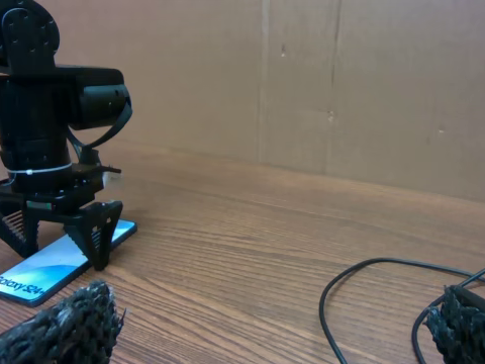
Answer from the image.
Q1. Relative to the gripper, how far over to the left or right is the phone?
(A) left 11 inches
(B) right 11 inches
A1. A

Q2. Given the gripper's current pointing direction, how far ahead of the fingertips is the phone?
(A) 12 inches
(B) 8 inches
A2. B

